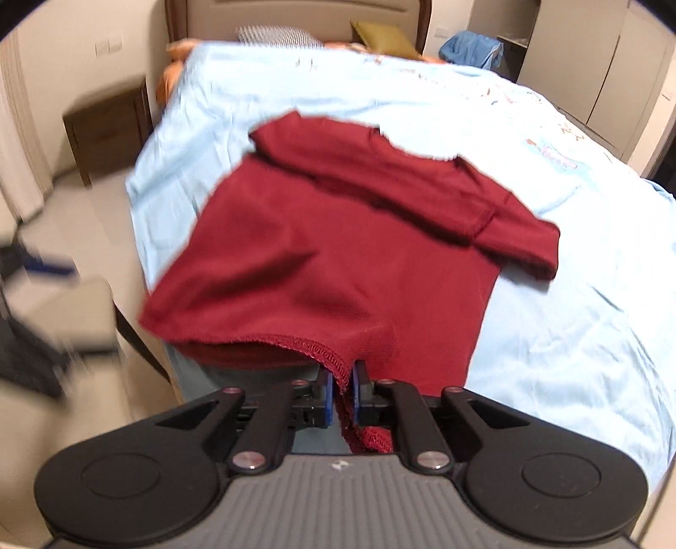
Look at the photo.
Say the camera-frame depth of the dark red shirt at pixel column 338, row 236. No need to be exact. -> about 14 in
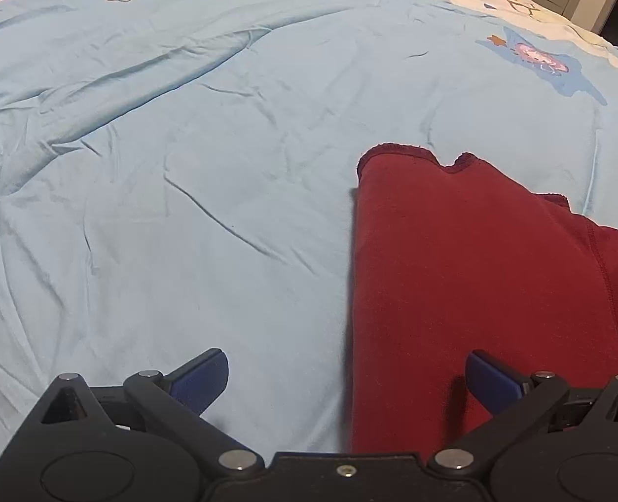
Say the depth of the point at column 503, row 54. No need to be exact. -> about 20 in
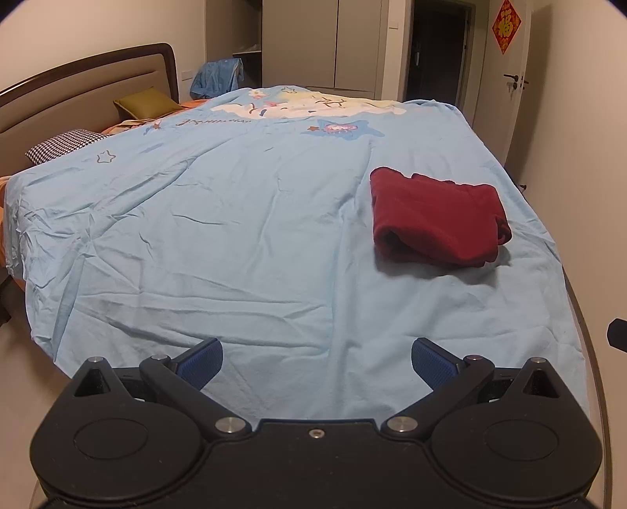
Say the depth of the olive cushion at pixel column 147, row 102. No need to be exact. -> about 60 in
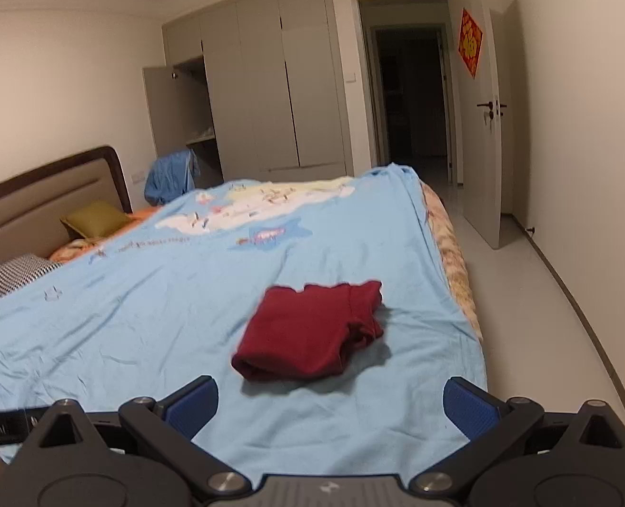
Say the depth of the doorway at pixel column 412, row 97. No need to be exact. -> about 177 in
